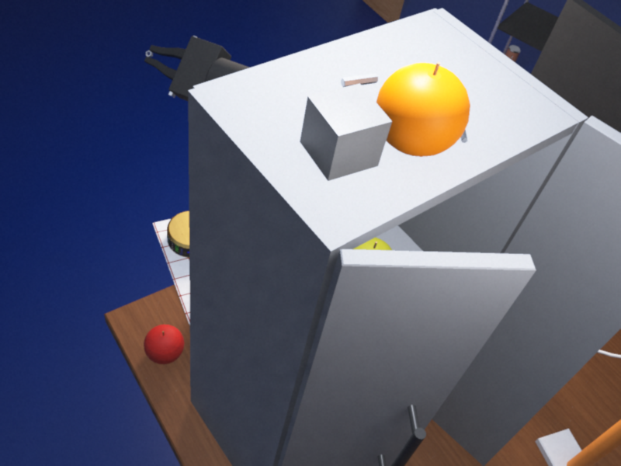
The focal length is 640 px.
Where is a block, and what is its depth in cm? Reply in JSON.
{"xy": [344, 131], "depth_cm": 43.6}
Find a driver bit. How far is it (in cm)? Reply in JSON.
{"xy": [359, 79], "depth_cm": 53.9}
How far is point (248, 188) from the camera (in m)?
0.489
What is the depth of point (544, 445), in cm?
97.0
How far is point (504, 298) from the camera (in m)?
0.467
